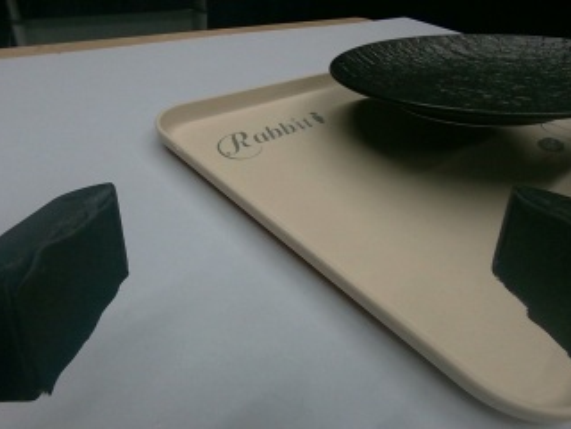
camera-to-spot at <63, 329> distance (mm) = 65
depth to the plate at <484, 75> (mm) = 316
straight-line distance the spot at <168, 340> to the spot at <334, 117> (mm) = 225
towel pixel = Not in this picture
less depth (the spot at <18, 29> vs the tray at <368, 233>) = tray at <368, 233>
